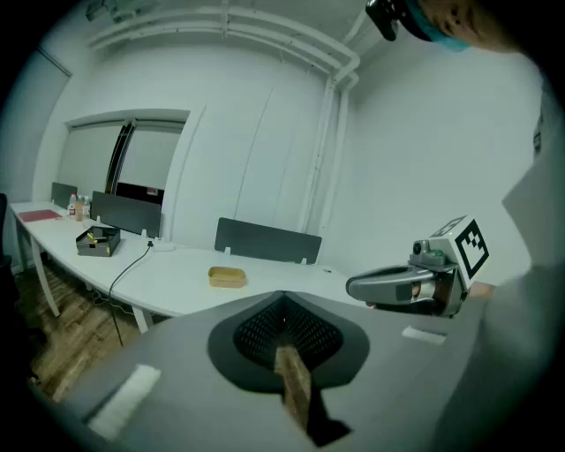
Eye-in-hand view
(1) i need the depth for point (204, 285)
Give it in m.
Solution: 0.494
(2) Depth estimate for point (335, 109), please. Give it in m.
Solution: 1.127
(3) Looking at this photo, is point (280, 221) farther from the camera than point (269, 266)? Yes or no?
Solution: yes
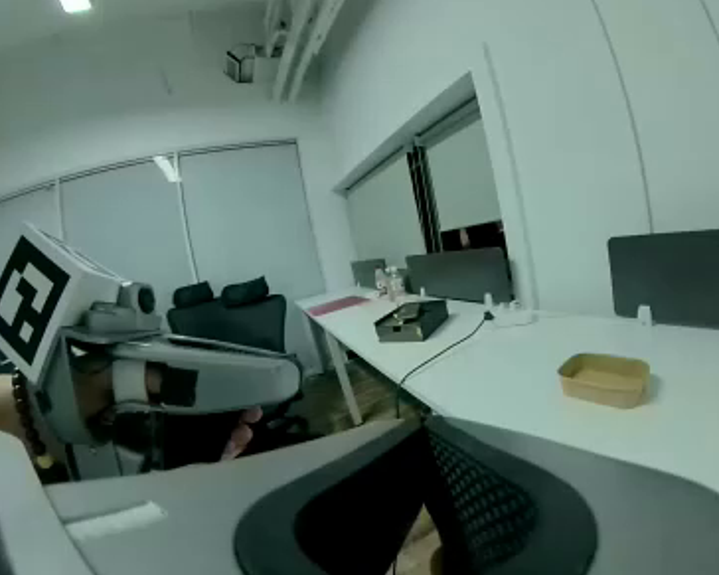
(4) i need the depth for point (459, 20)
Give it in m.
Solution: 1.001
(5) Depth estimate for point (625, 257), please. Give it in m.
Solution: 0.599
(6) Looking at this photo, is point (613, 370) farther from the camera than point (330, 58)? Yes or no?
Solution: no
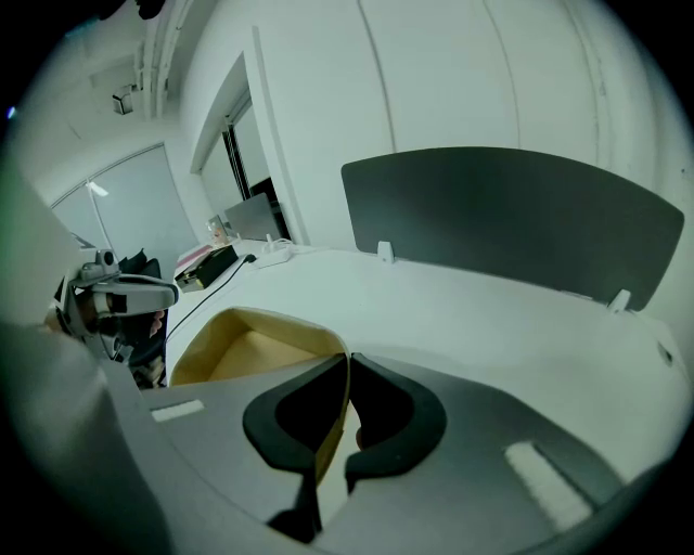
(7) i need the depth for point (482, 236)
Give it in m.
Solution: 0.260
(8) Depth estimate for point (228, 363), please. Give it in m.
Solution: 0.164
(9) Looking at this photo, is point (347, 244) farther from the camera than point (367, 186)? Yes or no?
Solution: yes
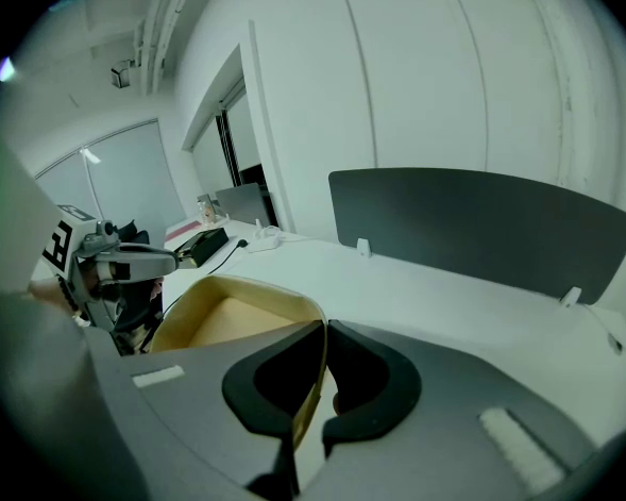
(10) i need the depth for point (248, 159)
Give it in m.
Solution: 1.125
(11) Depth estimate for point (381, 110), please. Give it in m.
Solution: 0.326
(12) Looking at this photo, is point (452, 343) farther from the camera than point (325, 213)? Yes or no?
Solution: no
